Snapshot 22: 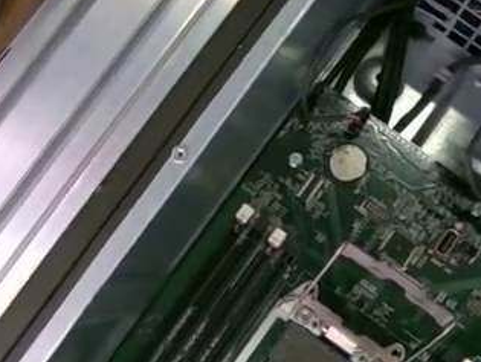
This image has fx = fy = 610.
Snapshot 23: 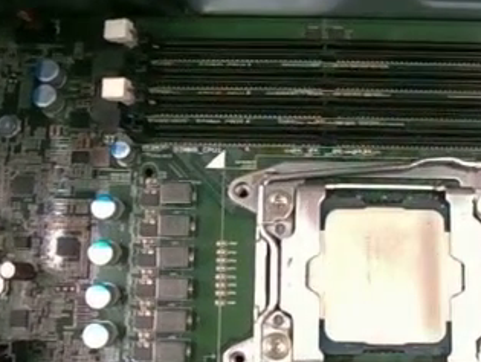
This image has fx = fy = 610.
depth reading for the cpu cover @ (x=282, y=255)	195 mm
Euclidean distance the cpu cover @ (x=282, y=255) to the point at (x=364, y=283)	28 mm
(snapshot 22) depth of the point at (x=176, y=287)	319 mm
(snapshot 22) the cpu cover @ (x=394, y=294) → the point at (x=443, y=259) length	32 mm
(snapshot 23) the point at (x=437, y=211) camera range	191 mm
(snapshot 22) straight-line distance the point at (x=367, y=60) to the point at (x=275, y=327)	160 mm
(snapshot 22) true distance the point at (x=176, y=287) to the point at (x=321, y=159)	103 mm
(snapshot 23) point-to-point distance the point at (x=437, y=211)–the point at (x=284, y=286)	55 mm
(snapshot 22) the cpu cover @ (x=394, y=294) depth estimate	311 mm
